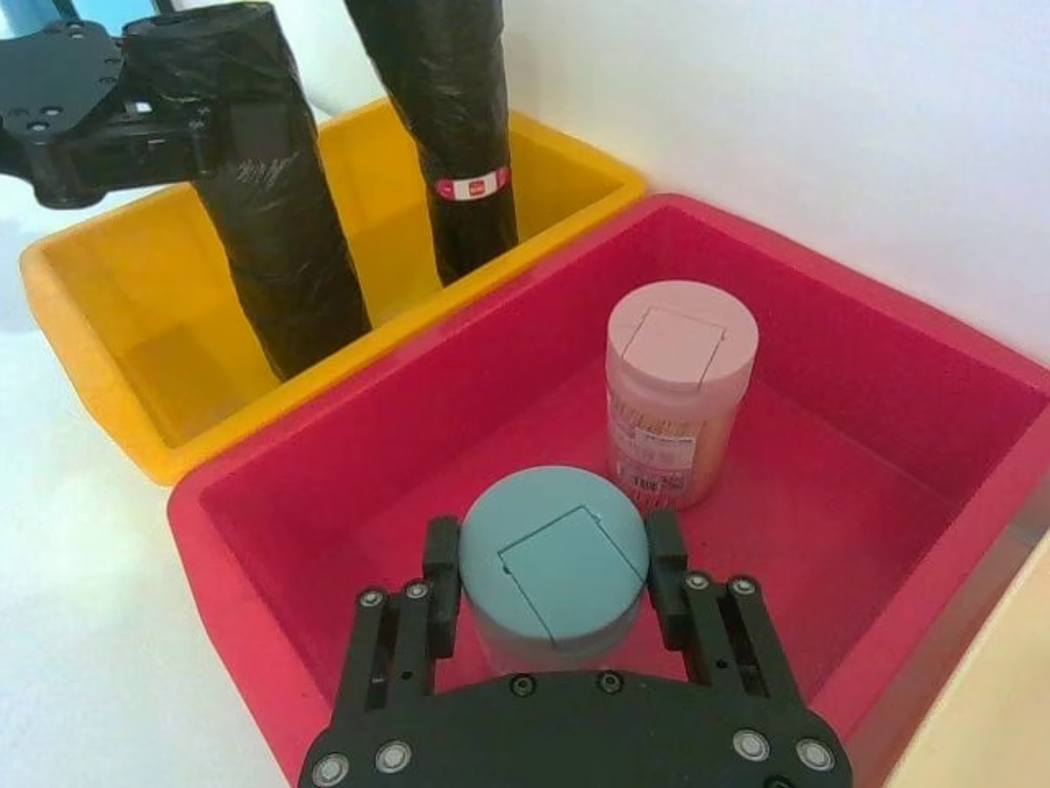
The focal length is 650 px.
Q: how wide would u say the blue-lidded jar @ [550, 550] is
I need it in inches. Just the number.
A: 1.8
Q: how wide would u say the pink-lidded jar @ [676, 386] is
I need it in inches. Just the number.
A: 1.8
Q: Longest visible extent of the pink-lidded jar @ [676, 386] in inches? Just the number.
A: 3.5
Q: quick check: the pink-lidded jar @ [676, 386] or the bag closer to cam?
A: pink-lidded jar
